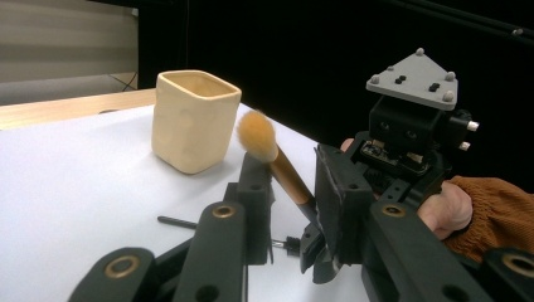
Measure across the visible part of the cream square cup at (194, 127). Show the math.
True size: about 14.0 cm
Edges: (190, 173), (200, 70)
Size in pixels = sqrt((200 - 190)^2 + (173 - 70)^2) = 103 px
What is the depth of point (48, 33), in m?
1.194
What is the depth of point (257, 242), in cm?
7.7
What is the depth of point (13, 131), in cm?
32.5
